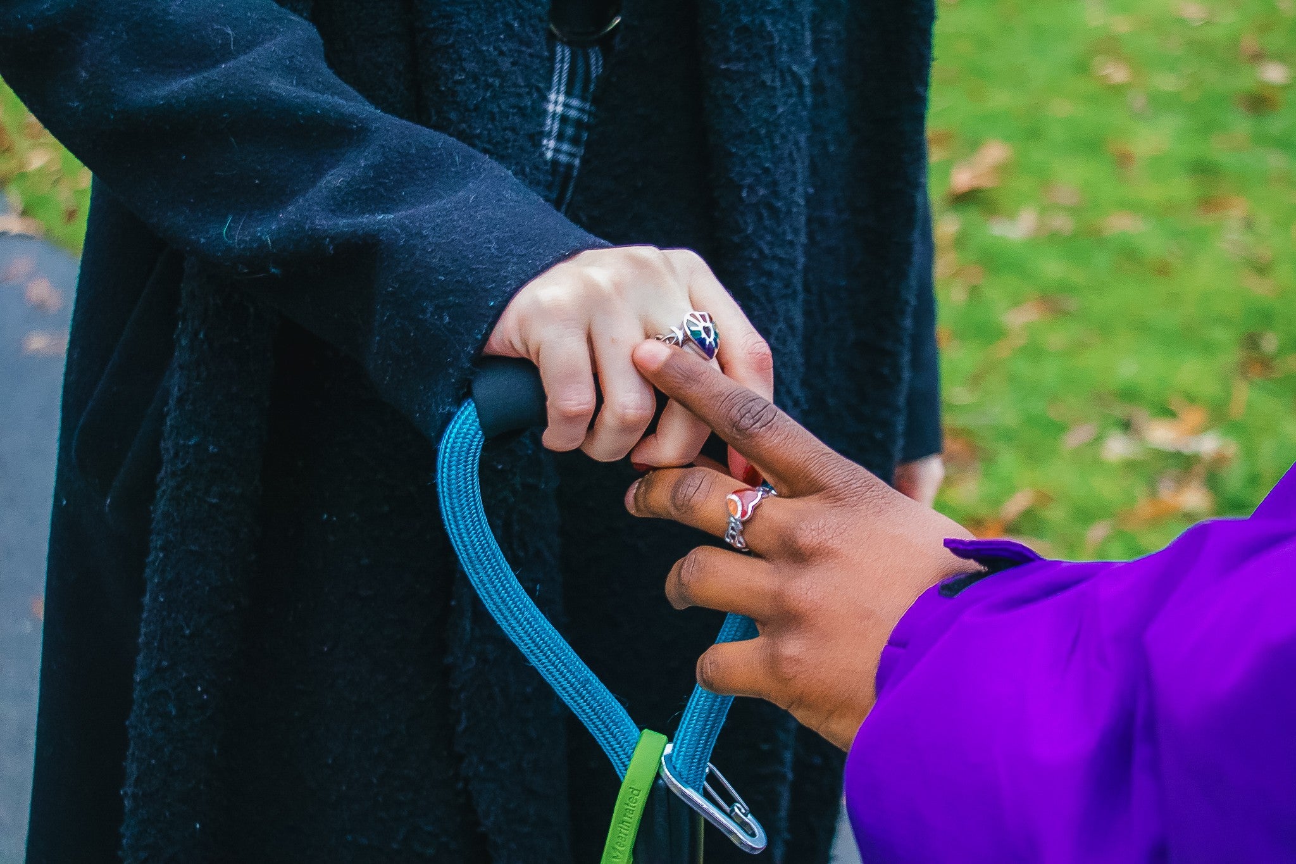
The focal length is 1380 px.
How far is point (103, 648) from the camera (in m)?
0.559
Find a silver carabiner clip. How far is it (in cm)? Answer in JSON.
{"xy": [718, 806], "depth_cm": 49.3}
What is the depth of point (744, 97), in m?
0.509
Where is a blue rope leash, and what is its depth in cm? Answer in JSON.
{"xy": [550, 637], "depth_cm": 44.5}
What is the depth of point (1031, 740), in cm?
35.8
